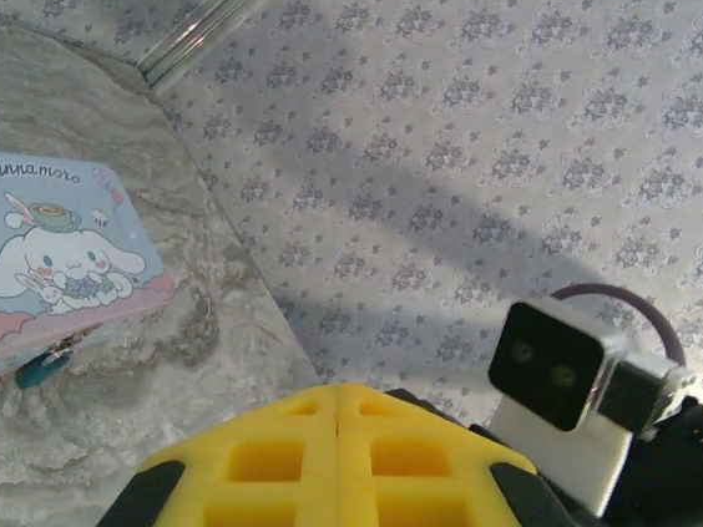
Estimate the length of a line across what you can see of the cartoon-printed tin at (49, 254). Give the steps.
Real size ≈ 14.2 cm
Edge pixels: (49, 158), (49, 361)
Size in pixels = 361 − 158 = 203 px
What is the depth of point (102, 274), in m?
0.335
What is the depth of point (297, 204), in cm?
72.9
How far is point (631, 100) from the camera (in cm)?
58.6
